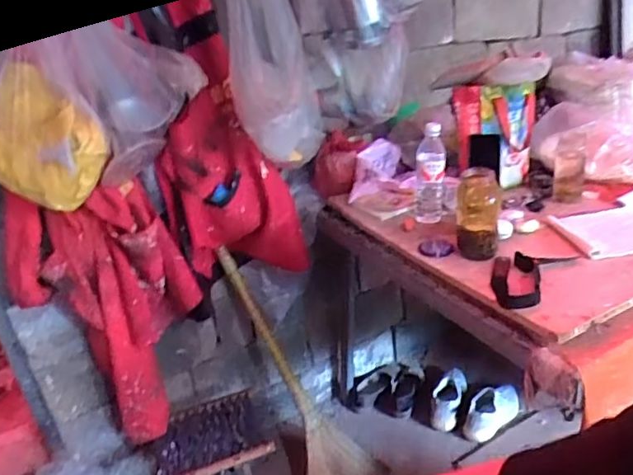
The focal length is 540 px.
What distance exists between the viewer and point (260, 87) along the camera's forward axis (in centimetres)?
115.1

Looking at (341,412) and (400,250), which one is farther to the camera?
(341,412)

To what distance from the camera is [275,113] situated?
1129mm

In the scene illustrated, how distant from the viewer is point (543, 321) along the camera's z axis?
86.2 cm

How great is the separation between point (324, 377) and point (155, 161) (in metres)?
1.111

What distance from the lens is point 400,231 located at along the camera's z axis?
1.258m

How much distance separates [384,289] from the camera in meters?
1.928

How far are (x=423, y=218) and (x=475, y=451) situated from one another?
0.879 meters

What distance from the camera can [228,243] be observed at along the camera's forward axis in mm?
1454

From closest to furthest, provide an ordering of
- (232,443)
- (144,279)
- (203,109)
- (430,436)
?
1. (203,109)
2. (144,279)
3. (232,443)
4. (430,436)

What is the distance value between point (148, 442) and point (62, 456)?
0.266 meters

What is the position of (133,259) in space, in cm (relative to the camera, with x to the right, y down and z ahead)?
(-42.9, 5.2, 130.7)

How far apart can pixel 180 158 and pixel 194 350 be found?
27.81 inches

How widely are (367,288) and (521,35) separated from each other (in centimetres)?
115.6

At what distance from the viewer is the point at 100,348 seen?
1.409 metres

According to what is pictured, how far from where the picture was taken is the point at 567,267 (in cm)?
102.0

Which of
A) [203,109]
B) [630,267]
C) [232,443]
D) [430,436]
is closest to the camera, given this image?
[630,267]

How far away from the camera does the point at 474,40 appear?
73.40 inches

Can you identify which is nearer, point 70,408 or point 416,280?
point 416,280

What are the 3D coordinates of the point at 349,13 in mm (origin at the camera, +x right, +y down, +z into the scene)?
(64, -425, 1019)

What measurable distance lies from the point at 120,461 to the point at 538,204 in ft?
4.639

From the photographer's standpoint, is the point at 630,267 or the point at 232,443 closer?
the point at 630,267

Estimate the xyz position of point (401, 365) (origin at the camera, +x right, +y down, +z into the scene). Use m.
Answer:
(0.337, 0.506, 2.099)
